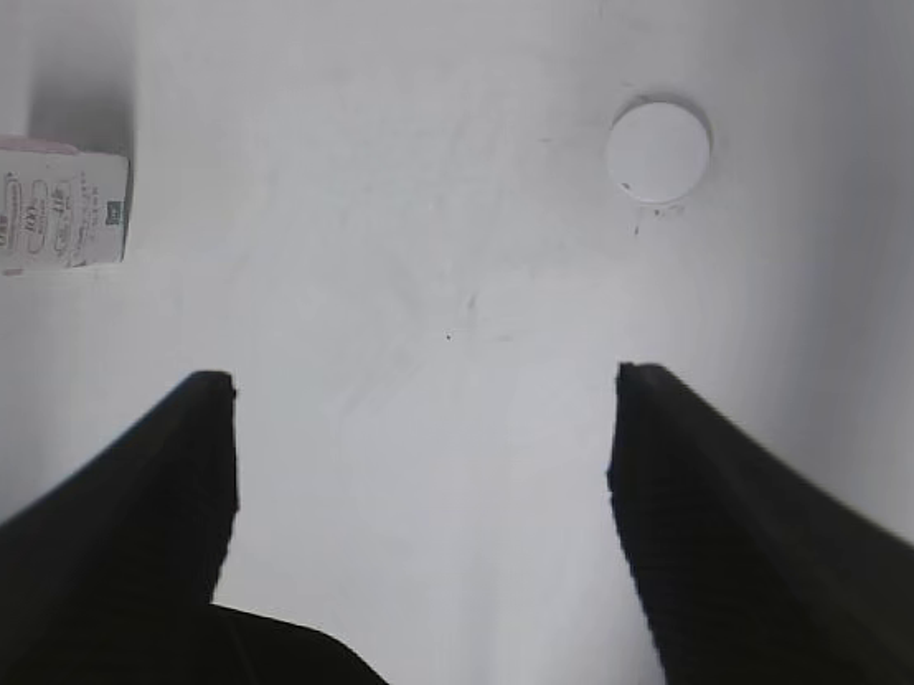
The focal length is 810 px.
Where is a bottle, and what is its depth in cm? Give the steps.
Position in the image: (9, 203)
Edge pixels: (15, 137), (15, 273)
Span in pixels = 273 − 137 = 136 px
Real span ≈ 5.5 cm
Depth = focal length × real span ÷ span in pixels = 810 × 5.5 ÷ 136 = 32.8 cm
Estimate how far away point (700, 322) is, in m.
0.322
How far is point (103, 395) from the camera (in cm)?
41.1
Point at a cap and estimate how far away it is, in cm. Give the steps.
Position in the image: (659, 149)
Edge pixels: (622, 192), (694, 104)
Span in pixels = √((694 − 622)² + (192 − 104)²) = 114 px
Real span ≈ 4.3 cm
Depth = focal length × real span ÷ span in pixels = 810 × 4.3 ÷ 114 = 30.6 cm
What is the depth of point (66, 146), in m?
0.363
